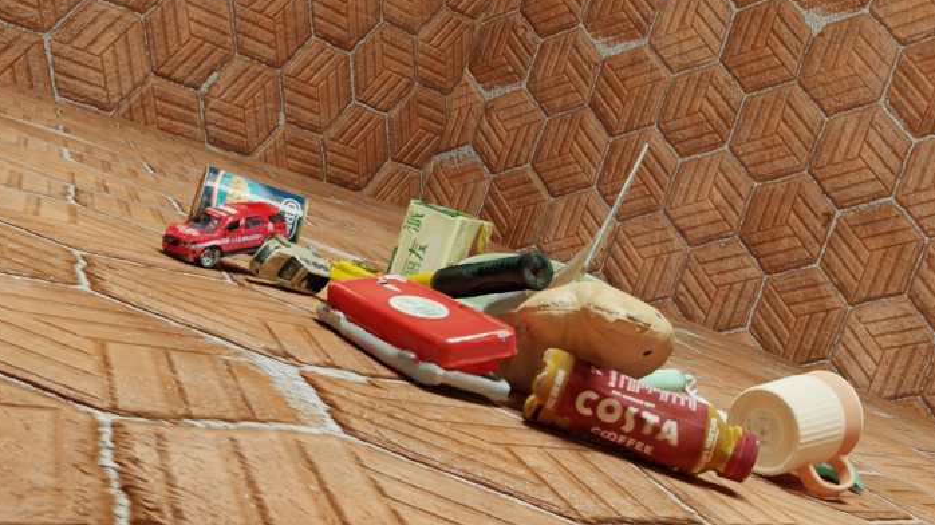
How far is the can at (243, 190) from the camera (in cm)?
130.0
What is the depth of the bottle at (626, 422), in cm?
92.4
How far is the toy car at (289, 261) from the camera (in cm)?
113.1
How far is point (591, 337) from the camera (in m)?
0.934
